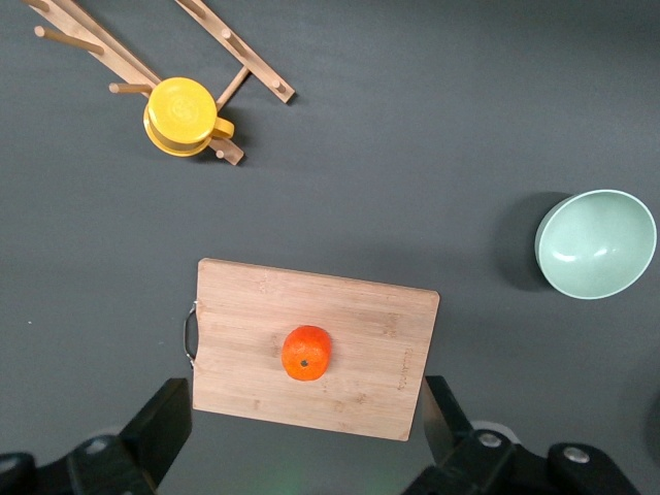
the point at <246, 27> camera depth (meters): 0.478
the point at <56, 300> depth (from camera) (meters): 0.581
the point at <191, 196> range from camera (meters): 0.533
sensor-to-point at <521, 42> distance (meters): 0.468
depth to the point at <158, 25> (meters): 0.482
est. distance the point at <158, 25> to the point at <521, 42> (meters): 0.436
